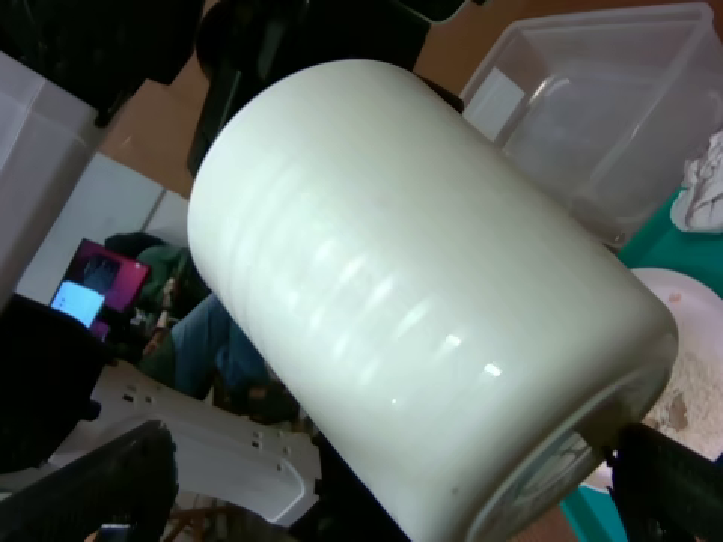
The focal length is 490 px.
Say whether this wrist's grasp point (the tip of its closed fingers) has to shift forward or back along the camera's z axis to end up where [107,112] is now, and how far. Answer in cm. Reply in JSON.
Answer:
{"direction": "forward", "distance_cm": 13.3}

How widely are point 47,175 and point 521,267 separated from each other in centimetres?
25.2

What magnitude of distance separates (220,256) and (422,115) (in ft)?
0.15

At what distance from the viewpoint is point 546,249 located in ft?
0.23

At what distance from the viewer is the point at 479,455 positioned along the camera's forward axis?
61 millimetres

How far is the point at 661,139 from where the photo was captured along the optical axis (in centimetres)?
39.1

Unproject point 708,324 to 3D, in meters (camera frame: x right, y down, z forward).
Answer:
(0.264, 0.041, 0.352)

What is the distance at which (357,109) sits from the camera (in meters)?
0.09

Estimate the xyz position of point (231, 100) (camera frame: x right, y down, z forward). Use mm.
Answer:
(-42, -56, 161)

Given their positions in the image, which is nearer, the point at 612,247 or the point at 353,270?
the point at 353,270

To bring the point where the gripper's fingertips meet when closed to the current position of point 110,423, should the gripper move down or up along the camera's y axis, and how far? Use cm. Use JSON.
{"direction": "down", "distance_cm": 6.9}

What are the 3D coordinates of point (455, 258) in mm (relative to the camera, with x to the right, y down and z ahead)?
(14, -2, 69)

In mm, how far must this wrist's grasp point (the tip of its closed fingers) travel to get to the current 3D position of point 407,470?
29

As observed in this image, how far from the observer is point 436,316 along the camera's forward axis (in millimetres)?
66

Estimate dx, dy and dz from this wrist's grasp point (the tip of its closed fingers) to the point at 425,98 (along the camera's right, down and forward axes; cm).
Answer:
(0.7, -6.9, 0.2)

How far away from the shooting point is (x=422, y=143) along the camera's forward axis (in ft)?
0.28

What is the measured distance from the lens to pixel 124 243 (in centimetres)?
315.0

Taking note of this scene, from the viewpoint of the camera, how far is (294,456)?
41.4 cm

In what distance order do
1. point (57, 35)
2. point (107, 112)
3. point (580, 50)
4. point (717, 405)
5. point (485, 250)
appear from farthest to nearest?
point (580, 50) > point (717, 405) > point (107, 112) > point (57, 35) > point (485, 250)

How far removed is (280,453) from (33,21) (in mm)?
329

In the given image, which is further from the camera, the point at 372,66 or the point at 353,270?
the point at 372,66

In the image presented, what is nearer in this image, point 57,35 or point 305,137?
point 305,137

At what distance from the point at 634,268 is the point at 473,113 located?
326 millimetres

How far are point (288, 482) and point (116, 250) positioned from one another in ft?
10.16

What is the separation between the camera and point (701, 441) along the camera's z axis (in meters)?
0.33

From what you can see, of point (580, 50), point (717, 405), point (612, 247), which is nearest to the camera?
point (717, 405)
